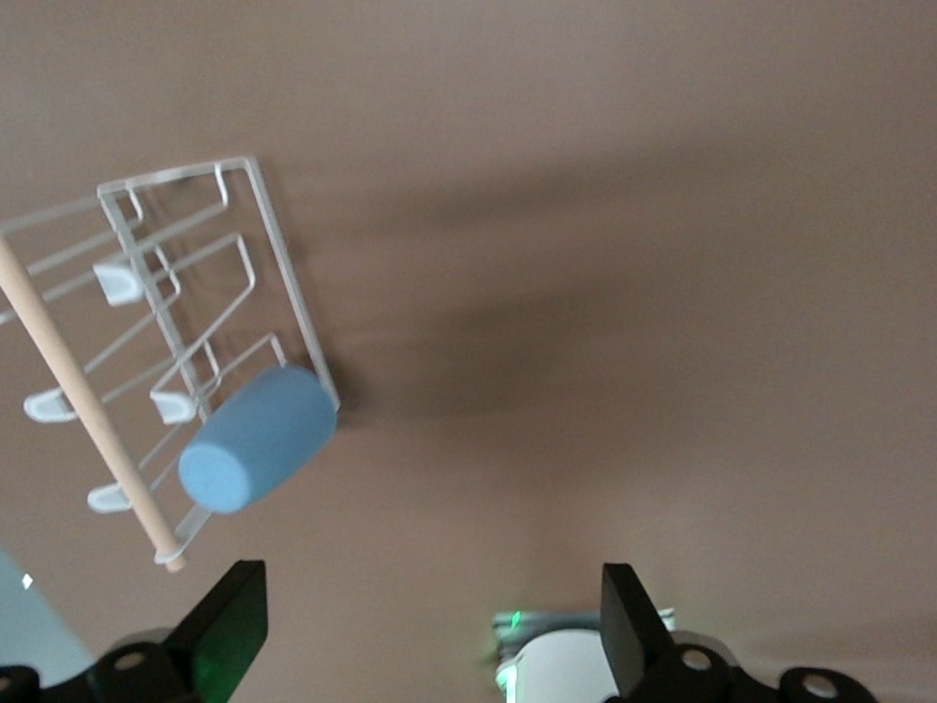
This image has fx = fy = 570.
- gripper approach offset of the wooden dowel located at (x=81, y=397): 6.5 inches.
- gripper approach offset of the rack located at (x=289, y=270): 12.0 inches.
- gripper approach offset of the light-blue cup located at (x=259, y=437): 8.9 inches.
- the rack located at (x=289, y=270) left/right of gripper: Left.
